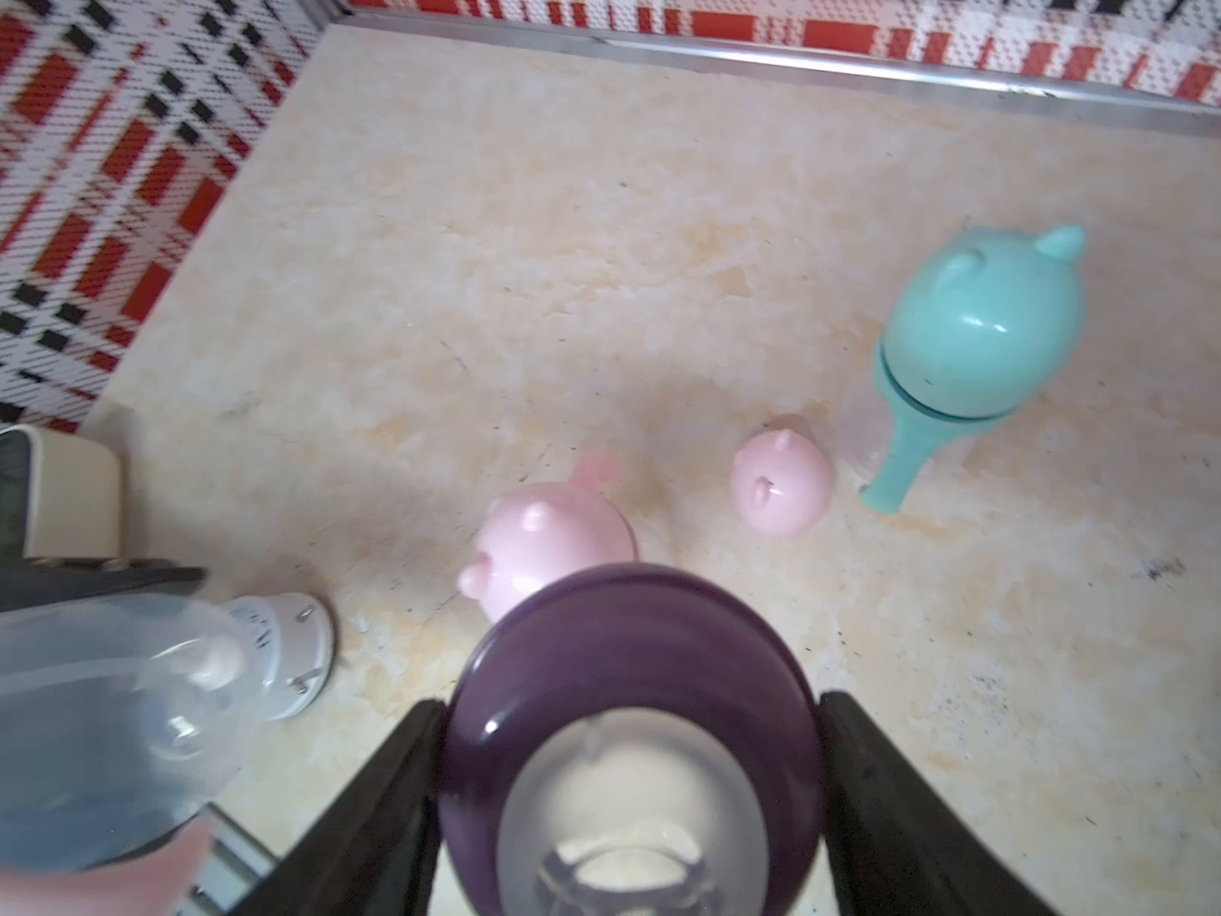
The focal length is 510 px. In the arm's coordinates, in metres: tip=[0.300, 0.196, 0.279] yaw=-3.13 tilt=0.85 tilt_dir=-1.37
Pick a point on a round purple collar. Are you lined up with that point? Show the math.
Round purple collar: pixel (636, 627)
Going straight down, the gripper lands at: (630, 743)
Offset right in the picture ~ 0.004 m
Offset up in the picture ~ 0.018 m
Picture right, in the arm's axes = (cos(yaw), sin(yaw)) = (cos(-3.13), sin(-3.13)) = (-1.000, -0.012)
Picture up, in the arm's axes = (-sin(yaw), cos(yaw)) = (0.012, -1.000)
Move = offset right * picture right + offset up * picture up = 0.004 * (-1.000, -0.012) + 0.018 * (0.012, -1.000) = (-0.004, -0.018) m
Goal = tip + move = (0.300, 0.196) + (-0.004, -0.018) = (0.296, 0.178) m
Length of the move = sqrt((-0.004)**2 + (-0.018)**2) = 0.018 m
Lined up (within 0.02 m)? 0.018 < 0.02, so yes
